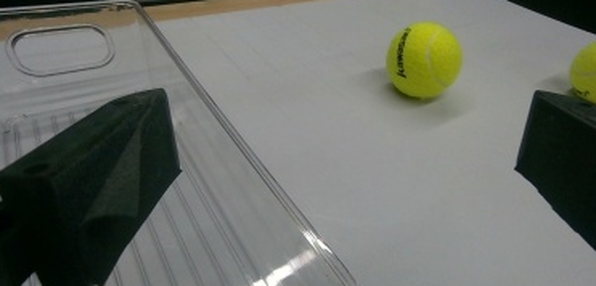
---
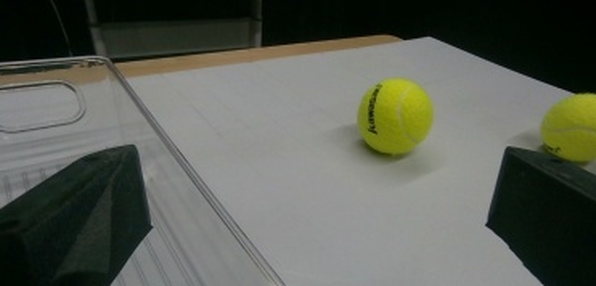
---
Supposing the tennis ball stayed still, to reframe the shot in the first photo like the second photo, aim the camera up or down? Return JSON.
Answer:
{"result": "up"}
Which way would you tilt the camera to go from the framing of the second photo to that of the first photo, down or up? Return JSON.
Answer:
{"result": "down"}
